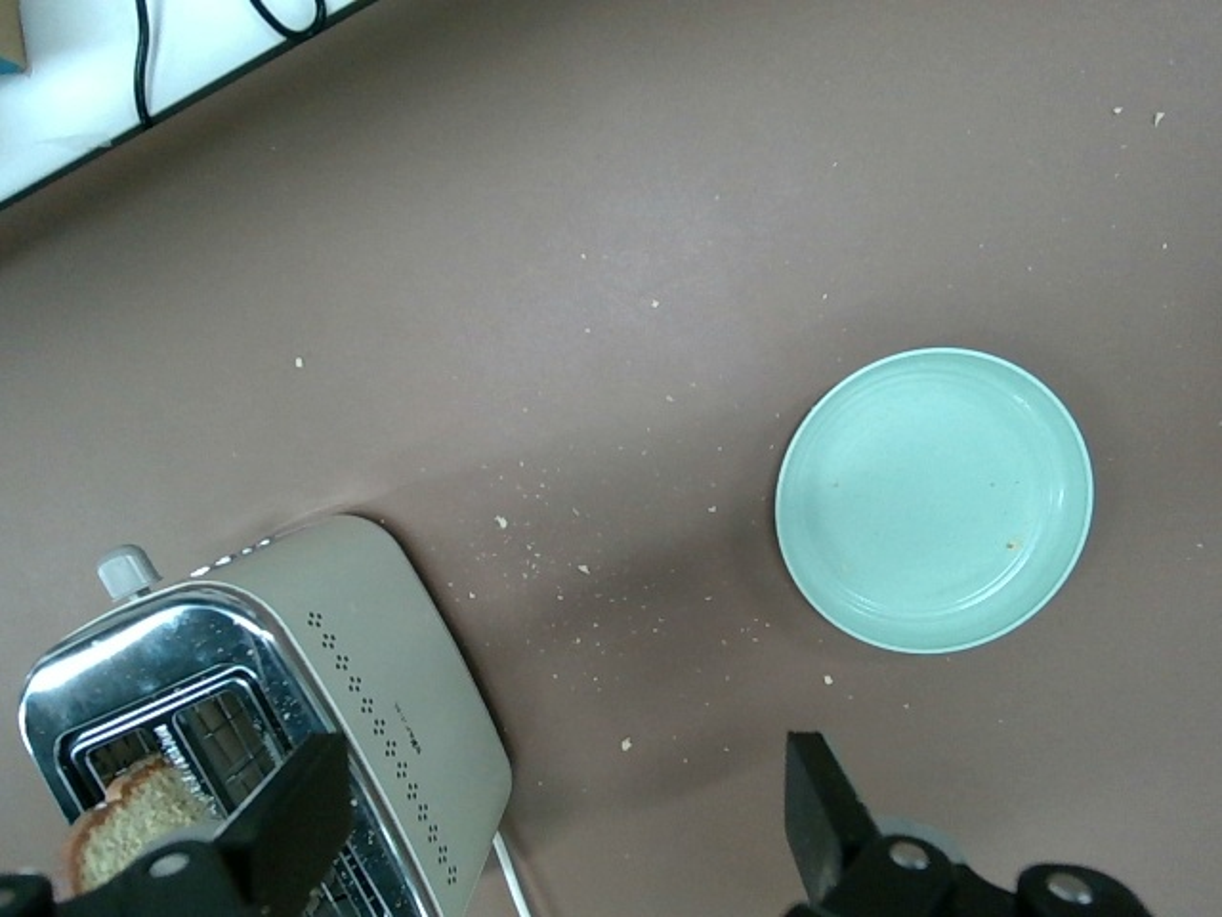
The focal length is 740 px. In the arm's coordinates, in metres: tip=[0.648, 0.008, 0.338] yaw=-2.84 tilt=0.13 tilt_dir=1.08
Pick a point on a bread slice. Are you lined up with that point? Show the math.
Bread slice: pixel (149, 803)
Spot straight below the gripper: (649, 467)
Offset right in the image ≈ -0.234 m
Offset up in the image ≈ -0.129 m
Image right, in the arm's axes = (cos(yaw), sin(yaw)) = (cos(-2.84), sin(-2.84)) = (-0.955, -0.297)
Image up, in the arm's axes = (-sin(yaw), cos(yaw)) = (0.297, -0.955)
Move = offset right × image right + offset up × image up = -0.234 × (-0.955, -0.297) + (-0.129) × (0.297, -0.955) = (0.185, 0.193) m
New position = tip + move = (0.648, 0.008) + (0.185, 0.193) = (0.833, 0.201) m
Distance to move = √(0.185² + 0.193²) = 0.267 m
Lined up (within 0.02 m)? 0.267 ≥ 0.02, so no
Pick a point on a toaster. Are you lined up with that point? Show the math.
Toaster: pixel (312, 631)
Spot straight below the gripper: (649, 467)
Offset right in the image ≈ -0.161 m
Offset up in the image ≈ -0.054 m
Image right, in the arm's axes = (cos(yaw), sin(yaw)) = (cos(-2.84), sin(-2.84)) = (-0.955, -0.297)
Image up, in the arm's axes = (-sin(yaw), cos(yaw)) = (0.297, -0.955)
Move = offset right × image right + offset up × image up = -0.161 × (-0.955, -0.297) + (-0.054) × (0.297, -0.955) = (0.138, 0.099) m
New position = tip + move = (0.648, 0.008) + (0.138, 0.099) = (0.786, 0.107) m
Distance to move = √(0.138² + 0.099²) = 0.170 m
Lined up (within 0.02 m)? 0.170 ≥ 0.02, so no
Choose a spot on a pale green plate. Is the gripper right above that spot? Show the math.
Pale green plate: pixel (936, 491)
Spot straight below the gripper: (649, 467)
Offset right in the image ≈ 0.189 m
Offset up in the image ≈ -0.017 m
Image right, in the arm's axes = (cos(yaw), sin(yaw)) = (cos(-2.84), sin(-2.84)) = (-0.955, -0.297)
Image up, in the arm's axes = (-sin(yaw), cos(yaw)) = (0.297, -0.955)
Move = offset right × image right + offset up × image up = 0.189 × (-0.955, -0.297) + (-0.017) × (0.297, -0.955) = (-0.186, -0.040) m
New position = tip + move = (0.648, 0.008) + (-0.186, -0.040) = (0.462, -0.032) m
Distance to move = √((-0.186)² + (-0.040)²) = 0.190 m
Lined up (within 0.02 m)? 0.190 ≥ 0.02, so no
